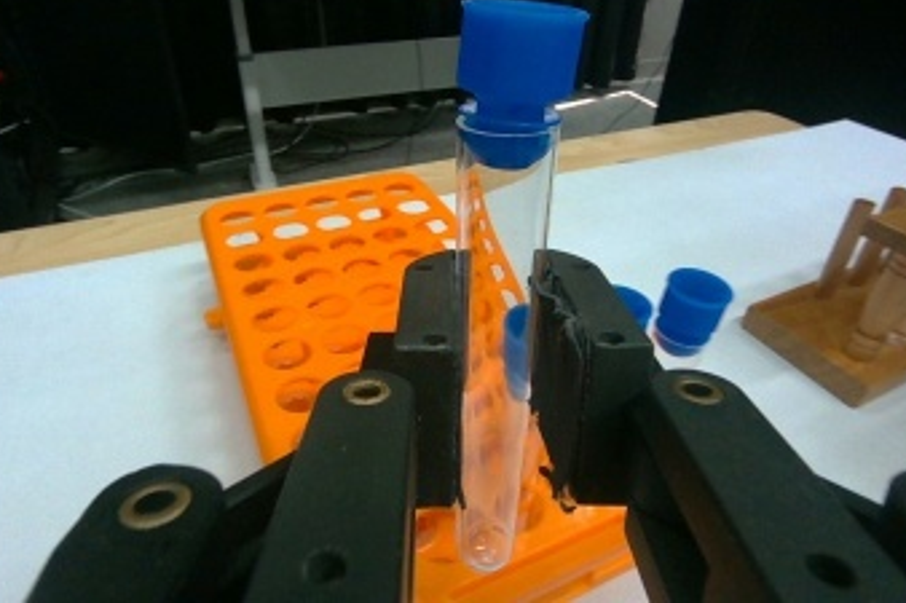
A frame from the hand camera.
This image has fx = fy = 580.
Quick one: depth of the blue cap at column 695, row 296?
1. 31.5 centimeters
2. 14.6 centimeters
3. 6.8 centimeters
2
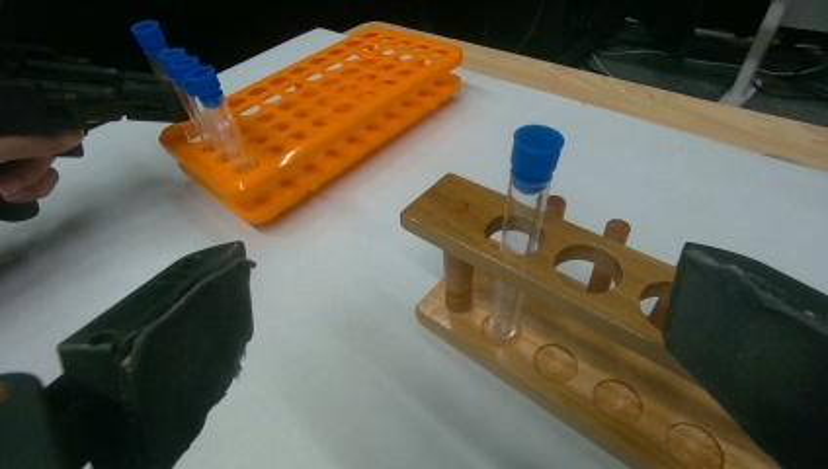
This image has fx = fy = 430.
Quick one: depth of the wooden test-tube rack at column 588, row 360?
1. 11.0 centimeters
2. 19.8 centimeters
2
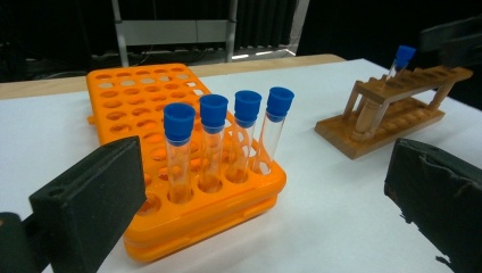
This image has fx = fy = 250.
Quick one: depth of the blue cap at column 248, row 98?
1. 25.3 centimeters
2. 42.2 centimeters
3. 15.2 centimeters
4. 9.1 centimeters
3
